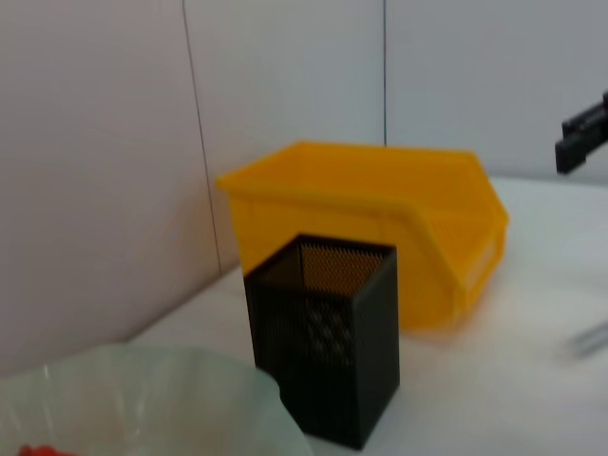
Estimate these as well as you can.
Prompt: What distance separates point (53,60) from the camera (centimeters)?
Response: 40.2 cm

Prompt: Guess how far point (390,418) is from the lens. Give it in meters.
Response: 0.375 m

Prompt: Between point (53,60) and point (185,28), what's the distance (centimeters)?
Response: 13.7 cm

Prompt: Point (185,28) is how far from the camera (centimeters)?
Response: 50.4 cm

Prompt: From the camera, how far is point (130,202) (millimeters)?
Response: 479 mm

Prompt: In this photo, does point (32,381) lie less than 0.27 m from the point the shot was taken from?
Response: no

